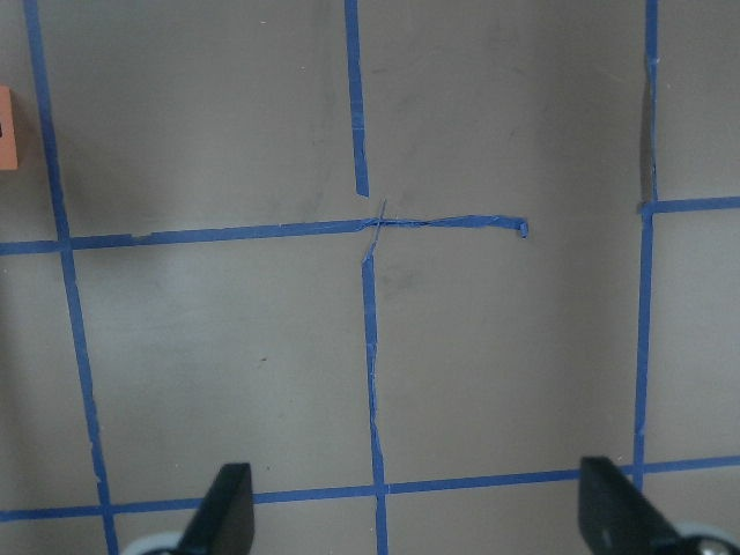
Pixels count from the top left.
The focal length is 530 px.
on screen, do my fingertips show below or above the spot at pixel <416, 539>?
Above.
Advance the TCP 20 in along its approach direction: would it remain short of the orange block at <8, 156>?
No.
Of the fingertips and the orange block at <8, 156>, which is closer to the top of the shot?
The orange block at <8, 156>.
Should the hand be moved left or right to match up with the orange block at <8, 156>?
Left.
